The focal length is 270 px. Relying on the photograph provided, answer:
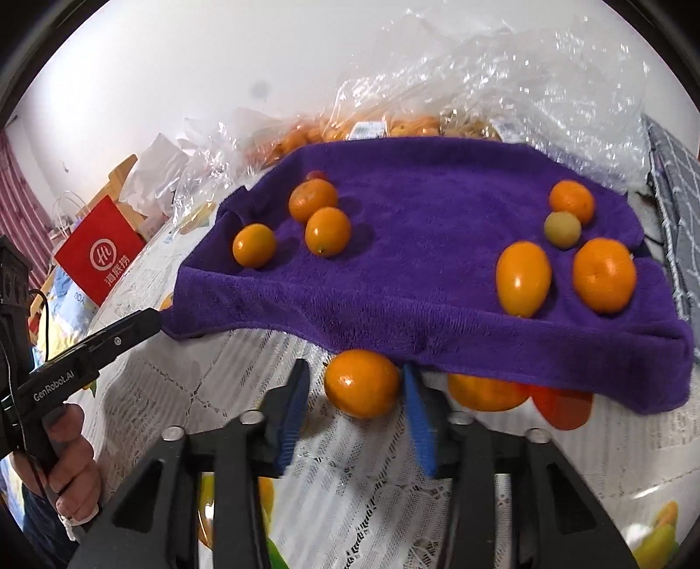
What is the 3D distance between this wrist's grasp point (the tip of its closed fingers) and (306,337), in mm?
39

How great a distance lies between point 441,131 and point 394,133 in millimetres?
58

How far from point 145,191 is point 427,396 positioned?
0.663 metres

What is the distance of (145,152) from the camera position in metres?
0.369

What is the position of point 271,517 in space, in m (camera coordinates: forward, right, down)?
(0.092, -0.040, 0.105)

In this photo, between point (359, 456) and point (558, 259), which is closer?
point (359, 456)

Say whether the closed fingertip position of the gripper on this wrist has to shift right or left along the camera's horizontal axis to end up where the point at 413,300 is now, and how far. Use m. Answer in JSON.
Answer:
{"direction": "right", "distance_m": 0.023}

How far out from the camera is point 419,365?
126mm

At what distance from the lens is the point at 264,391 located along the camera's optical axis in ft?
0.458

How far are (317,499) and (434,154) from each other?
0.932 ft

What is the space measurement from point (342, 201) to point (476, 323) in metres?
0.178

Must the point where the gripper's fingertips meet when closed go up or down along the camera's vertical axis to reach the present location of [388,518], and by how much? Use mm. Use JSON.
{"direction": "down", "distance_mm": 58}

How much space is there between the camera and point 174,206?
0.985ft

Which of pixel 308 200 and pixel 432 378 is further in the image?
pixel 308 200

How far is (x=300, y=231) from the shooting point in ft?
0.706

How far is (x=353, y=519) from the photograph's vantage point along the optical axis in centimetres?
8.9

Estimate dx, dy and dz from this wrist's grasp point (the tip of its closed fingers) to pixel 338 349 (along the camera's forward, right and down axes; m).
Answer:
(0.010, -0.010, -0.010)

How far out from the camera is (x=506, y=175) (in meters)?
0.205

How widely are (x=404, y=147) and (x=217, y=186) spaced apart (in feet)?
0.831

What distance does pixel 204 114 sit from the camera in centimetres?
44.9

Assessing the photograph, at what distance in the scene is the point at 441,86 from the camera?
0.258 meters

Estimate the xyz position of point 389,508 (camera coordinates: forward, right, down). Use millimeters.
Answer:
(89, 15, 91)

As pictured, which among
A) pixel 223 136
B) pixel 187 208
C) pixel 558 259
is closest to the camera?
pixel 558 259

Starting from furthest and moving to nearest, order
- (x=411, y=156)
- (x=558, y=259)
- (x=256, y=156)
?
1. (x=256, y=156)
2. (x=411, y=156)
3. (x=558, y=259)

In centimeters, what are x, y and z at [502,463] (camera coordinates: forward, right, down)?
(6.0, 4.4, 4.9)

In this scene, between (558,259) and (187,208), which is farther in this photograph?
(187,208)

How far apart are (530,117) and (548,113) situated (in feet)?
0.086
